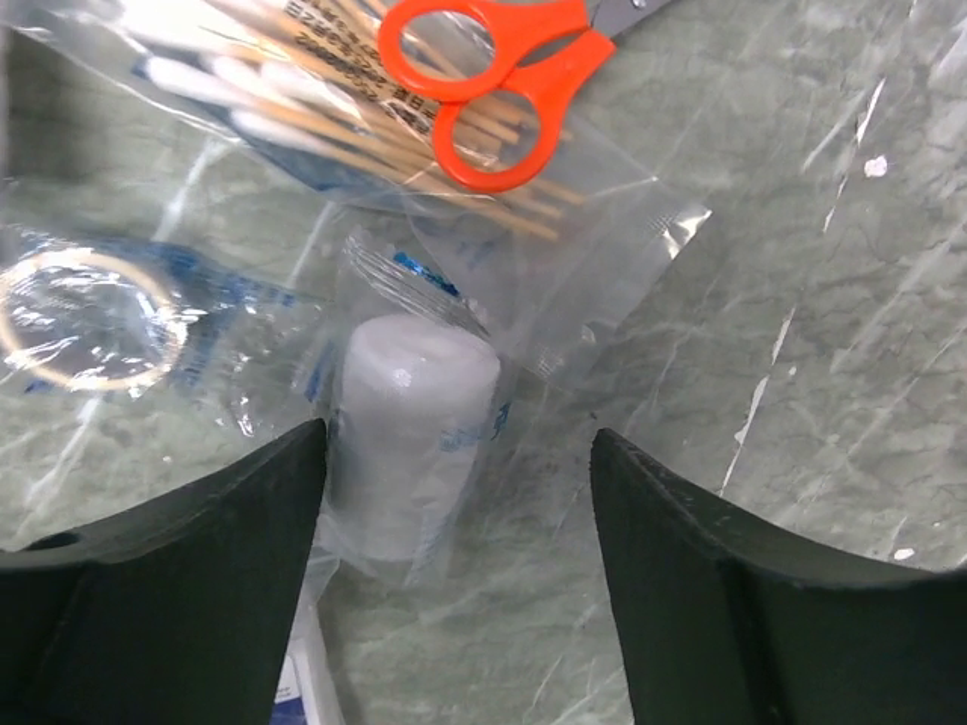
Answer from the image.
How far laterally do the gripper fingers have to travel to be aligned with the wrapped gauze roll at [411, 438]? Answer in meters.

The lateral move that lines the hand up with the wrapped gauze roll at [411, 438] is 0.008 metres to the left.

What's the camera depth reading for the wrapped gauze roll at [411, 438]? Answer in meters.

The wrapped gauze roll at [411, 438] appears at a camera distance of 0.123 metres.

